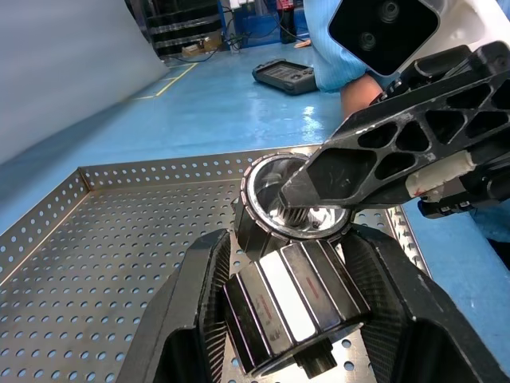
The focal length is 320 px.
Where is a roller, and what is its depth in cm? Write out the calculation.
Pixel: (291, 299)
Edge pixels: (233, 344), (354, 284)
Size in pixels = sqrt((354 - 233)^2 + (344 - 284)^2) = 135 px
True size: about 3.4 cm
Depth = focal length * true size / size in pixels = 320 * 3.4 / 135 = 8.1 cm
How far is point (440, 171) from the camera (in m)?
0.086
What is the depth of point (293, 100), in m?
0.604
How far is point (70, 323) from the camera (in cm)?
25.6
